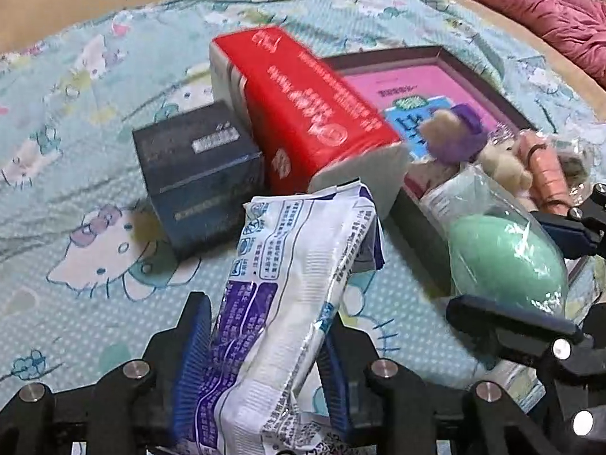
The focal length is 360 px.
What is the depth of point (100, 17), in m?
0.46
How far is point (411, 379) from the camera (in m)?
0.07
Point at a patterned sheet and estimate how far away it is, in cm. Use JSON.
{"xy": [0, 222], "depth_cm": 25.0}
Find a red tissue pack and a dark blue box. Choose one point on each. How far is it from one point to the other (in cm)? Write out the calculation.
Red tissue pack: at (317, 136), depth ≈ 19.4 cm
Dark blue box: at (202, 167), depth ≈ 21.1 cm
Offset in the image plane ≈ 6.9 cm
Depth offset = 21.1 - 19.4 = 1.7 cm
Total distance = sqrt(offset in the image plane^2 + depth offset^2) = sqrt(6.9^2 + 1.7^2) = 7.1 cm
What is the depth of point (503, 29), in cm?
53.5
